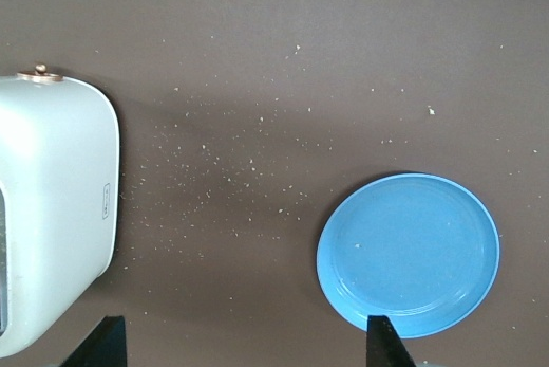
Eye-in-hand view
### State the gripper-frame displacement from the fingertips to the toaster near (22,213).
Left 17.4 centimetres, up 1.8 centimetres, forward 13.5 centimetres.

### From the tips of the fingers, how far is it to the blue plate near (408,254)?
About 34.2 centimetres.

